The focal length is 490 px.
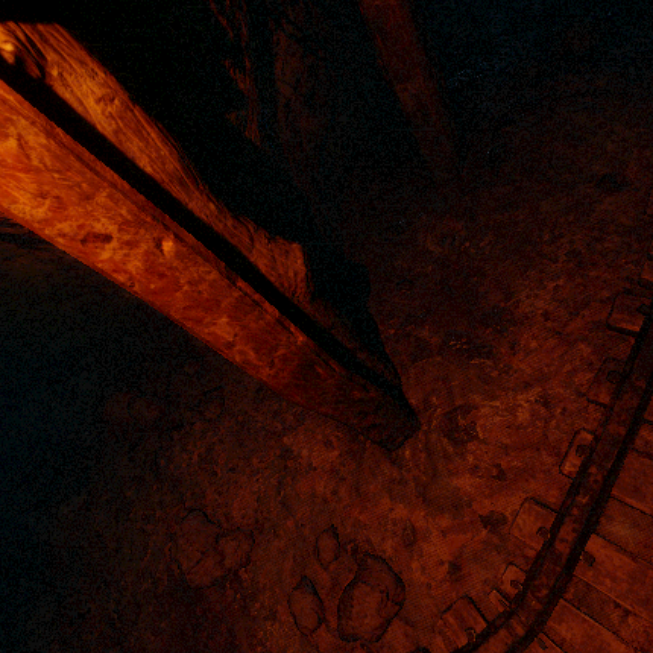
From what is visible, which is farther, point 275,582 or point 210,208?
point 275,582

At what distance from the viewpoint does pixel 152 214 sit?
3.74 feet

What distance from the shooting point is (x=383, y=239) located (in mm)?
3626

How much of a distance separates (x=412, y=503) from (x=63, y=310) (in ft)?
10.3

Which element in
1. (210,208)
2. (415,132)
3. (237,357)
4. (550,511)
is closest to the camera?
(210,208)

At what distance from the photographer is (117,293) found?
152 inches

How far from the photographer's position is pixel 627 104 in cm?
299

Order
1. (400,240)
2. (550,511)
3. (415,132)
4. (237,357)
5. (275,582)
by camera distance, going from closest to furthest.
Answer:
(237,357)
(550,511)
(275,582)
(415,132)
(400,240)

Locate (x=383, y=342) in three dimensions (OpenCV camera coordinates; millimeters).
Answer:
(364, 102, 3099)

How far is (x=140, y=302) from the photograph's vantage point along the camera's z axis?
398 centimetres

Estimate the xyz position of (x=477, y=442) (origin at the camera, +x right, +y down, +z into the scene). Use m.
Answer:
(0.82, 0.63, 2.63)

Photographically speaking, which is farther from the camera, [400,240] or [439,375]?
[400,240]

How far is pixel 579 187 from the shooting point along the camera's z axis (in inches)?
114

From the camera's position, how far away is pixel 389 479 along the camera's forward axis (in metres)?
2.81

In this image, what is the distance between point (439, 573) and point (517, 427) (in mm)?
861

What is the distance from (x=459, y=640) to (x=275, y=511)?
1.24 metres

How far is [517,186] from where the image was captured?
313cm

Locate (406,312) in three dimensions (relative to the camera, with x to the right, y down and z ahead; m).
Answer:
(0.53, -0.09, 3.20)

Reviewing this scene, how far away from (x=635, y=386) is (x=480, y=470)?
2.80ft

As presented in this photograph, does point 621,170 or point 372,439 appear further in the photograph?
point 621,170

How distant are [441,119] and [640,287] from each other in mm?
1512

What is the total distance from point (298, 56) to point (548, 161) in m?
1.77

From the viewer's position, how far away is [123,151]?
3.91ft
